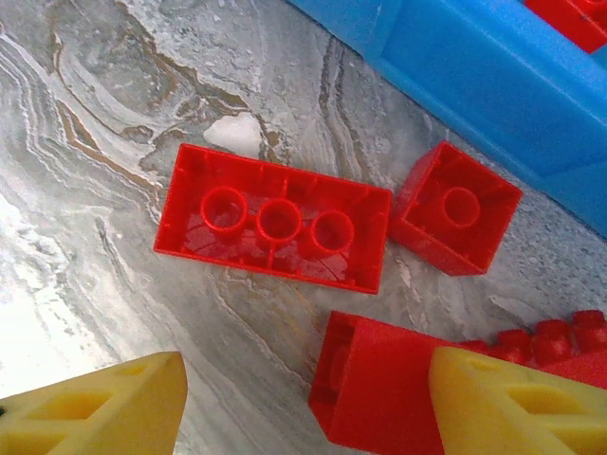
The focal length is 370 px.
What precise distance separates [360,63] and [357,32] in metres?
0.035

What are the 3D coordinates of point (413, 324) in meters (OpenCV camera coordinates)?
(0.038, 0.034, 0.130)

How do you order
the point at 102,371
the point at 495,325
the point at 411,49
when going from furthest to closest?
the point at 495,325 > the point at 411,49 > the point at 102,371

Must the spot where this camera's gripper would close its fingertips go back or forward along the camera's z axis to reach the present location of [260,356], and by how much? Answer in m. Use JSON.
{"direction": "forward", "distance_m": 0.027}

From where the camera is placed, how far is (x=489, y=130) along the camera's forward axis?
0.114m

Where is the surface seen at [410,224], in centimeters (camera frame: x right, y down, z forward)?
(3.1, -0.1, 11.1)

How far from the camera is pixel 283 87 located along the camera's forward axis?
5.40 inches

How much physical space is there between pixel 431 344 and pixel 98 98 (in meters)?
0.132

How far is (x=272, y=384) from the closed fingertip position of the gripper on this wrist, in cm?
3.2

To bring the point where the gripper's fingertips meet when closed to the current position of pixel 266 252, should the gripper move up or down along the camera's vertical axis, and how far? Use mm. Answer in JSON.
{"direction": "up", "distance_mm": 27}

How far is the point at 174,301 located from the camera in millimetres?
119

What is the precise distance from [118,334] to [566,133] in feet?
0.468

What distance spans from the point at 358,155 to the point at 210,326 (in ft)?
0.261

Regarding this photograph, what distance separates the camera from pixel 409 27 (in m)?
0.101

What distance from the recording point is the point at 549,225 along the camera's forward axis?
0.146 m

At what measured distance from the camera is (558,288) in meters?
0.142

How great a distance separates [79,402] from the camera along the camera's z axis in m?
0.071

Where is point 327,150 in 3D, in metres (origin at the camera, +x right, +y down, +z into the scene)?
(0.008, -0.029, 0.136)

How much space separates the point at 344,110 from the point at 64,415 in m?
0.123

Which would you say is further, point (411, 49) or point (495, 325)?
point (495, 325)

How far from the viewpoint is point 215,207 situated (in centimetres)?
11.4

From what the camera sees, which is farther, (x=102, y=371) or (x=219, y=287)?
(x=219, y=287)

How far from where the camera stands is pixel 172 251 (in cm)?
10.2

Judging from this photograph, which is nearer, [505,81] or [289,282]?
[505,81]

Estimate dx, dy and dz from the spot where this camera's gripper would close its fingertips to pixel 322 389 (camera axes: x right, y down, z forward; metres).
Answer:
(0.005, 0.015, 0.022)

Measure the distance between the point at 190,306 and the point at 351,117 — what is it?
89 mm

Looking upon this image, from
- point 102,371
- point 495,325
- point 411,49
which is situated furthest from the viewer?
point 495,325
